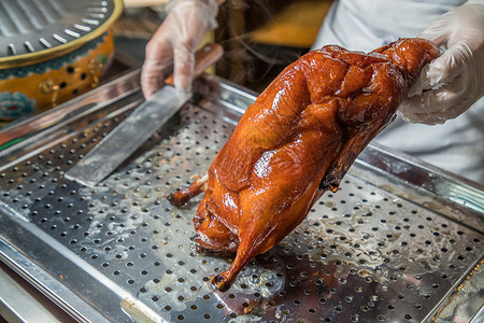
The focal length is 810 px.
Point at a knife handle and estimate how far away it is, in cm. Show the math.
Location: (202, 59)
Opposite edges: (169, 84), (221, 46)
Span in the image = √((221 - 169)² + (84 - 46)²) = 64 px
Real span ≈ 10.2 cm
Distance from the camera = focal length · real span / span in the image = 810 · 10.2 / 64 = 129.1 cm
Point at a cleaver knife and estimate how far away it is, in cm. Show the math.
Location: (138, 126)
Opposite edges: (79, 182), (221, 47)
Span in the image = √((221 - 79)² + (182 - 47)²) = 196 px
Real span ≈ 29.1 cm
Distance from the camera = focal length · real span / span in the image = 810 · 29.1 / 196 = 120.3 cm
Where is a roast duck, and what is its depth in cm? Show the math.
Location: (299, 144)
Opposite edges: (200, 243), (404, 39)
Span in the image = √((404 - 200)² + (243 - 39)²) = 288 px
Real span ≈ 33.6 cm
Distance from the camera = focal length · real span / span in the image = 810 · 33.6 / 288 = 94.5 cm
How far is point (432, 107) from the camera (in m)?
1.021
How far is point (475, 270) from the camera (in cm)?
100.4
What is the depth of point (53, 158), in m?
1.187
